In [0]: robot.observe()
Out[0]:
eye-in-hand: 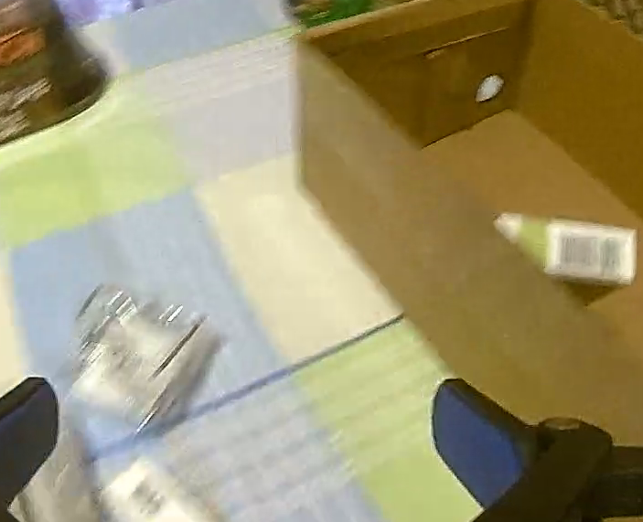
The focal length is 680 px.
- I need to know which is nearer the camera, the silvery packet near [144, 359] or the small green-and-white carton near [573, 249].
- The small green-and-white carton
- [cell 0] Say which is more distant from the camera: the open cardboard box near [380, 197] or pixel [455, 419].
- The open cardboard box near [380, 197]
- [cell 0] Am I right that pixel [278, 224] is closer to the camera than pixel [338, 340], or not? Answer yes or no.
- No
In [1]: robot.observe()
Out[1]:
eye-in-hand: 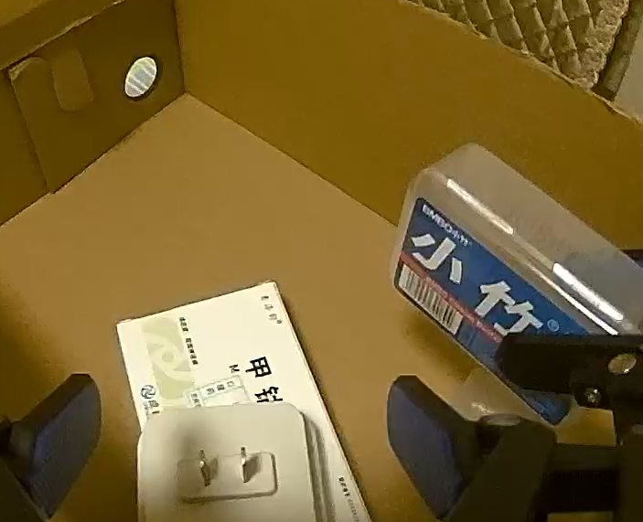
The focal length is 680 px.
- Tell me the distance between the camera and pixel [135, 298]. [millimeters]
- 316 millimetres
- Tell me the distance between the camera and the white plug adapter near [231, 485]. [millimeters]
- 209 millimetres
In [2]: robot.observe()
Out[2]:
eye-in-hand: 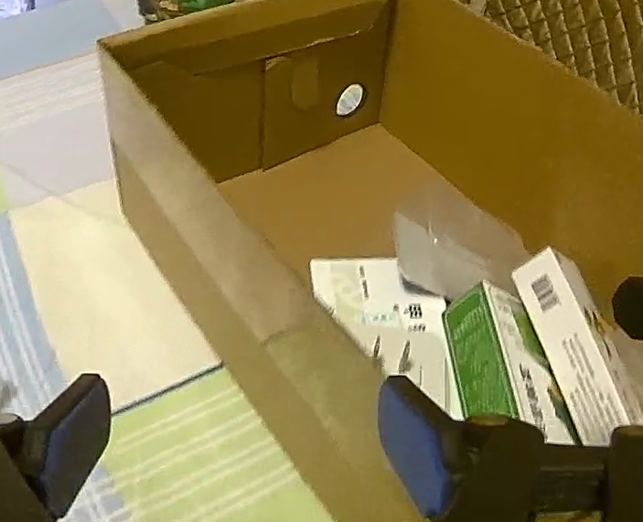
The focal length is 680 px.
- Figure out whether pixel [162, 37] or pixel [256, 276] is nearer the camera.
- Pixel [256, 276]
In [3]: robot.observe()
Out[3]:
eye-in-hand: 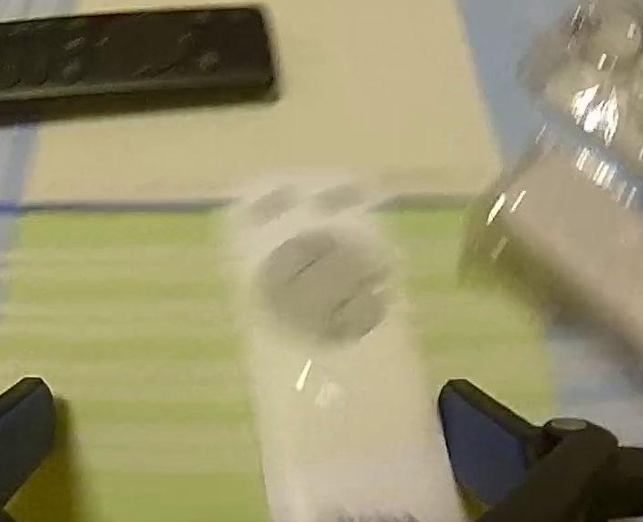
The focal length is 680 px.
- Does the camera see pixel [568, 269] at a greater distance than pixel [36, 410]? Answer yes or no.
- Yes
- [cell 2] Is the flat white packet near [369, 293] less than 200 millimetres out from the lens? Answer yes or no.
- No
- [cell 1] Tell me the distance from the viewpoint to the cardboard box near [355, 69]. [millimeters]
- 292 millimetres
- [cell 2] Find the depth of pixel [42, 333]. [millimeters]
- 355 millimetres
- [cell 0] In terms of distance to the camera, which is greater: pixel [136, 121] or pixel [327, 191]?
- Pixel [136, 121]
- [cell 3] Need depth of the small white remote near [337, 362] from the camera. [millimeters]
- 169 millimetres
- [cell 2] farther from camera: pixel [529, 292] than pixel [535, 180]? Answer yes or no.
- No
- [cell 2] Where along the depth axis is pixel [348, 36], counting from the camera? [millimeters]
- 429 millimetres
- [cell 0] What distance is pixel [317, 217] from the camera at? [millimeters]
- 474 millimetres
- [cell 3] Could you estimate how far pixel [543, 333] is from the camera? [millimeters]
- 178 millimetres
